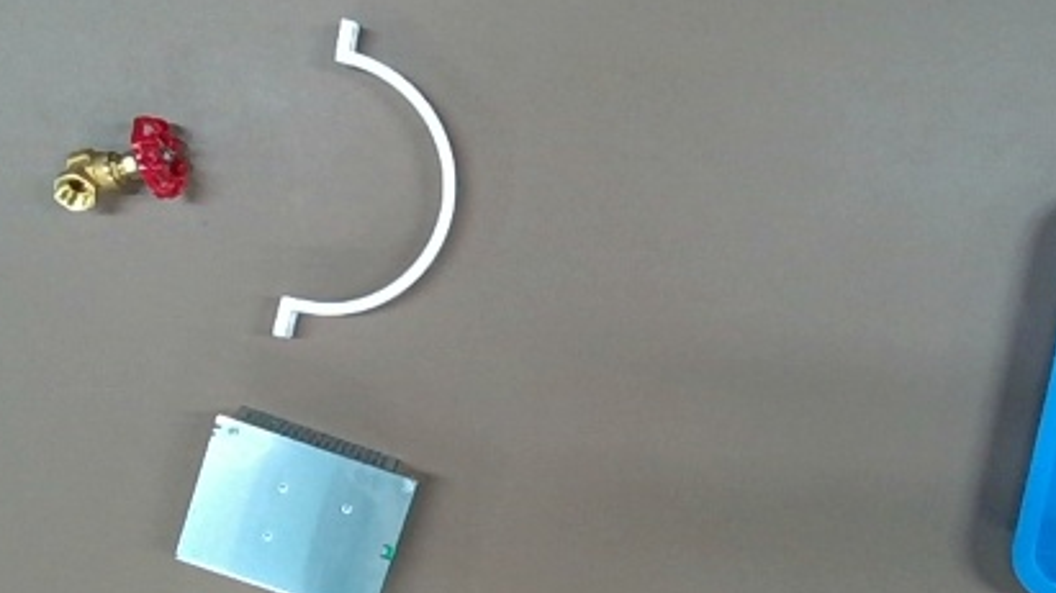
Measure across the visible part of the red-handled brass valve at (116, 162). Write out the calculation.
Physical span ~ 7.6 cm
Edge pixels: (61, 170), (186, 153)
Span in pixels = sqrt((186 - 61)**2 + (170 - 153)**2) = 126 px
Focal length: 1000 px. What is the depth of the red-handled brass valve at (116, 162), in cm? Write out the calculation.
Depth = focal length * physical span / span in pixels = 1000 * 7.6 / 126 = 60.3 cm
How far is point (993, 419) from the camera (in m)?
0.643
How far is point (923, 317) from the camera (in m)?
0.635
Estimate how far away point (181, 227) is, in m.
0.635
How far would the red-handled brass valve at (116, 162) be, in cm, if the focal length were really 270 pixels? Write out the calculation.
Depth = focal length * physical span / span in pixels = 270 * 7.6 / 126 = 16.3 cm
